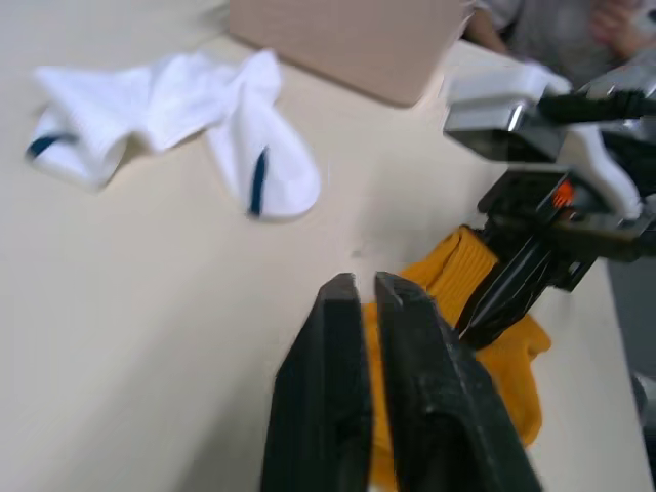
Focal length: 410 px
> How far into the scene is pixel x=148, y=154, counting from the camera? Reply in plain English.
Relative to the camera, pixel x=148, y=154 sits at a depth of 258 mm.
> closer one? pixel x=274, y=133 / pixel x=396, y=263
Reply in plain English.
Between pixel x=274, y=133 and pixel x=396, y=263, the one closer to the camera is pixel x=396, y=263.
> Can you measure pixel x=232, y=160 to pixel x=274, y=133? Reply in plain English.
The direct distance between pixel x=232, y=160 and pixel x=274, y=133 works out to 34 mm.
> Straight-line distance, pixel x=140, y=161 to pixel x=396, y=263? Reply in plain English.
The direct distance between pixel x=140, y=161 and pixel x=396, y=263 works out to 169 mm.
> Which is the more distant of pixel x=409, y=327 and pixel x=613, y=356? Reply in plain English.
Between pixel x=409, y=327 and pixel x=613, y=356, the more distant from the lens is pixel x=613, y=356.
